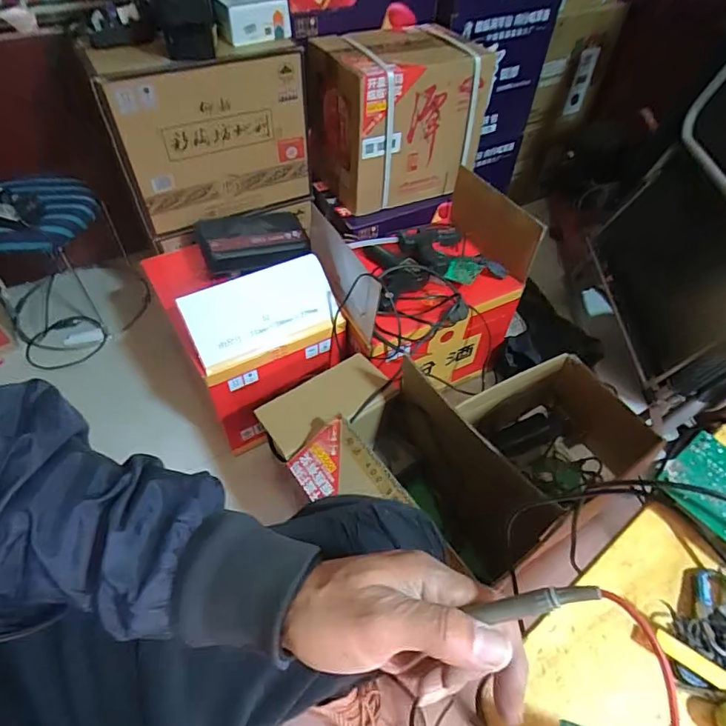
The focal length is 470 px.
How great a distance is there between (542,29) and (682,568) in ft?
4.067

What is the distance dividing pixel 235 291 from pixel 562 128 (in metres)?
1.226

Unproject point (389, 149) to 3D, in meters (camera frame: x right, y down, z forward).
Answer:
(0.054, -0.438, 0.956)

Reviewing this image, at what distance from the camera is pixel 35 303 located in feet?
4.160

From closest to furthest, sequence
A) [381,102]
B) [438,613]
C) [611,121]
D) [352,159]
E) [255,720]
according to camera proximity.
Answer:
[438,613] < [255,720] < [381,102] < [352,159] < [611,121]

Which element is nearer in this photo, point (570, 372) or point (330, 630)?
point (330, 630)

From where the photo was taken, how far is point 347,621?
23.3 cm

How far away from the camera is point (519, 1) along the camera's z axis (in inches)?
41.25

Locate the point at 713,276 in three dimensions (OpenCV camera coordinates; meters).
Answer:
(0.609, -0.150, 0.812)

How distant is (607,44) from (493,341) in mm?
975

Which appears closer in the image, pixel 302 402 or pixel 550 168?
pixel 302 402

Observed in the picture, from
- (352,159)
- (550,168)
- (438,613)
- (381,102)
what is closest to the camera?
(438,613)

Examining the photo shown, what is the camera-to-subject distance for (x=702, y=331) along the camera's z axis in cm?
80.1

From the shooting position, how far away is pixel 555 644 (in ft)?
1.100

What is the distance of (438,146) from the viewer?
1.008m

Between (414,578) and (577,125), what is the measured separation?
1.607 meters

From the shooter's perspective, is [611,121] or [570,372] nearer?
[570,372]

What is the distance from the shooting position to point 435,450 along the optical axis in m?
0.807

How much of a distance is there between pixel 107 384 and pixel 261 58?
83.5cm

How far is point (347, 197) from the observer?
1.065 metres

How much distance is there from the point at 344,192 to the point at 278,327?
1.286 ft

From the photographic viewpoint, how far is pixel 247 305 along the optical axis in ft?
2.800

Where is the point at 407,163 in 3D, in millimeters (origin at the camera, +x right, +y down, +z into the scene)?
(95, -432, 1010)
